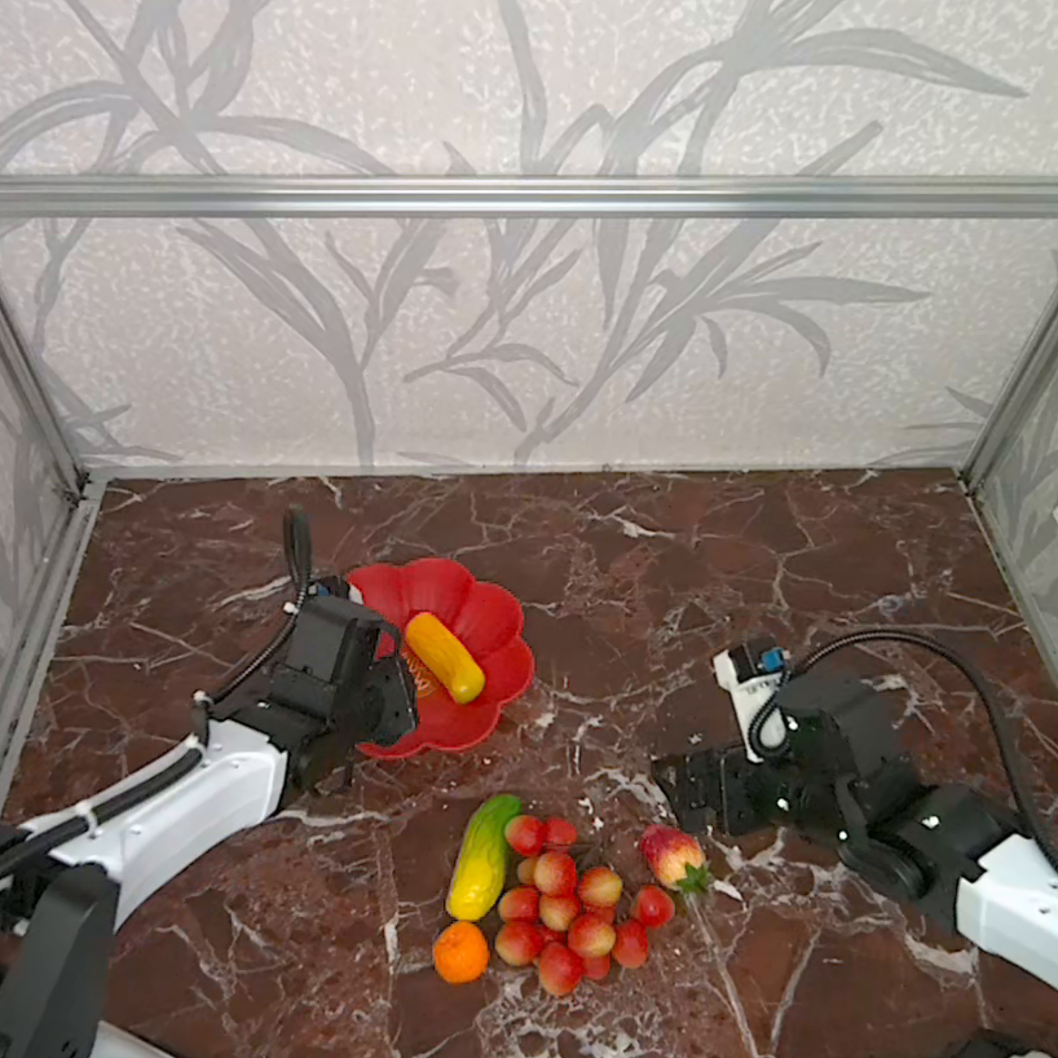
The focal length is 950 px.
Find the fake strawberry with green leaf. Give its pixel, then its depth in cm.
(675, 858), 86.6 cm
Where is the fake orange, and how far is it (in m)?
(459, 952), 0.816 m
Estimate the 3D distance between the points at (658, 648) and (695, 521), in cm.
20.0
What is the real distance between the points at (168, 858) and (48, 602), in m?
0.704
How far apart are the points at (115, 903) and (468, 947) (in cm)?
42.9
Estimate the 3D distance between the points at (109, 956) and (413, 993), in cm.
42.9
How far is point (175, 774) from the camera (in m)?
0.553
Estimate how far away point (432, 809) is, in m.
0.950
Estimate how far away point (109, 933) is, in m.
0.463
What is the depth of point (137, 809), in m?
0.524
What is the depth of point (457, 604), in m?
1.078
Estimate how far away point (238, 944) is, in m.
0.862
